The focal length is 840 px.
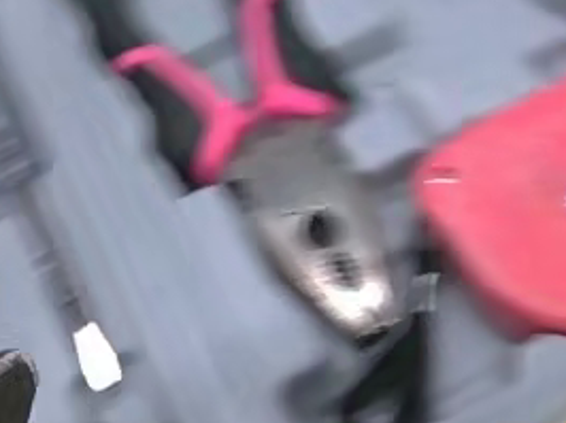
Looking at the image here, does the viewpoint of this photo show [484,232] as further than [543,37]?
No

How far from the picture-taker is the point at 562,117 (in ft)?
0.612

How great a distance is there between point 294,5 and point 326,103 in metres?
0.034

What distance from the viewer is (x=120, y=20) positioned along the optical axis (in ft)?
0.753

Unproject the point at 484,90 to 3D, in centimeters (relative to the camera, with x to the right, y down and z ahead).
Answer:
(4.7, -2.8, 20.1)

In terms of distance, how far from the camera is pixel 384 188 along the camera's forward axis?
7.54 inches

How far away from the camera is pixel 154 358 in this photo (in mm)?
175

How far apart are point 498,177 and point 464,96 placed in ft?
0.093

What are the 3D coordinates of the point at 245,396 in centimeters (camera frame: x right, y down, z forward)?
(-0.8, 3.8, 16.8)

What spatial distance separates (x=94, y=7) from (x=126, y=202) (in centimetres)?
6.6

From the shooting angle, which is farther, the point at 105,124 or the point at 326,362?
the point at 105,124

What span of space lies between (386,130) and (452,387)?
63mm

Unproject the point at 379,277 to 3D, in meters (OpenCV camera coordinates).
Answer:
(0.020, 0.014, 0.176)

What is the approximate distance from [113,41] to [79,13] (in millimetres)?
18

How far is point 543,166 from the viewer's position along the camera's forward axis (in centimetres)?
18.1

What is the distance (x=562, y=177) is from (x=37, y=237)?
0.120m

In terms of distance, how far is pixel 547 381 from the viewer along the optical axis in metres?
0.163

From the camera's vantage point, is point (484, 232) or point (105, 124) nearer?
point (484, 232)

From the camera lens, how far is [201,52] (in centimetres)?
22.1

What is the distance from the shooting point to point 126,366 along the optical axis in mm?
177

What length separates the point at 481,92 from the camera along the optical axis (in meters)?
0.201
